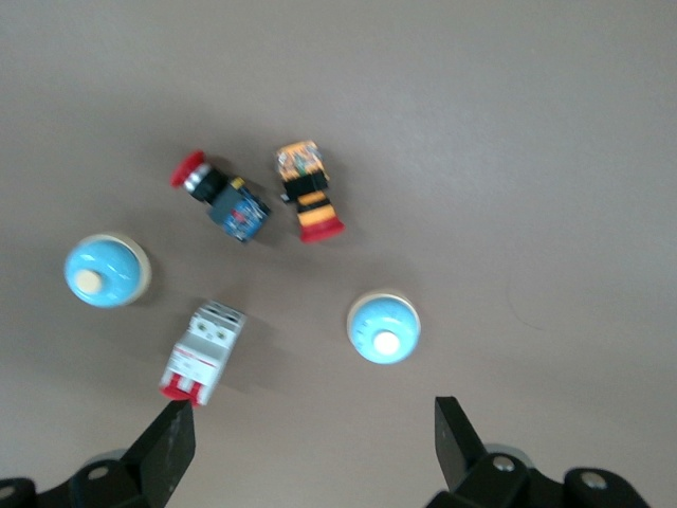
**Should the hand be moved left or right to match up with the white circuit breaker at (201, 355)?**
left

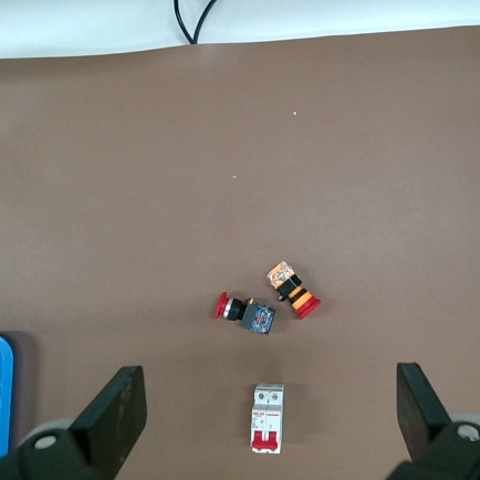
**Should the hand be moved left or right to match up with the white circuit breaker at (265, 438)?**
left

